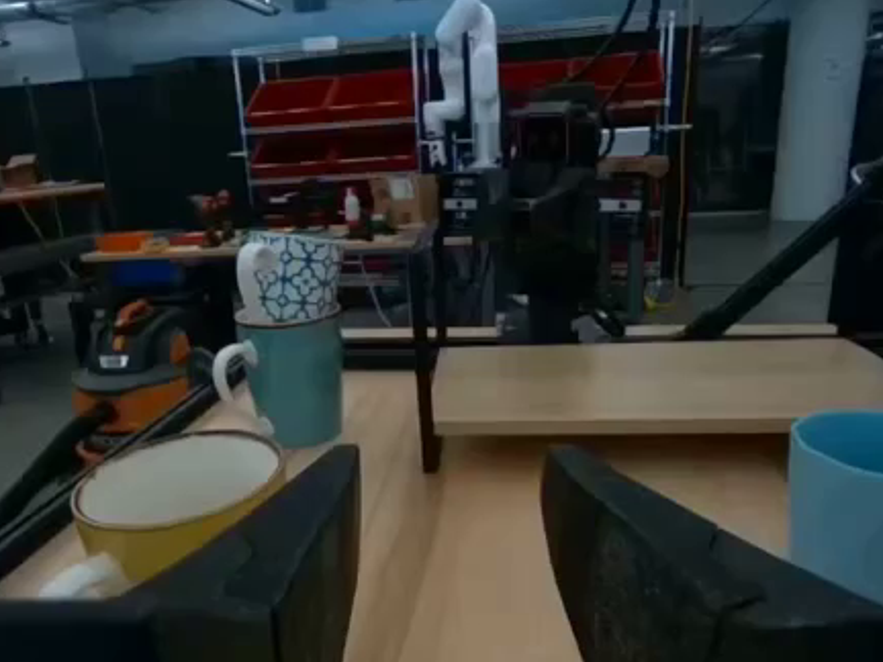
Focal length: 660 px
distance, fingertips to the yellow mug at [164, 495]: 217mm
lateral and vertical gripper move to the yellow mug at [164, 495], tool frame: left 115mm / down 97mm
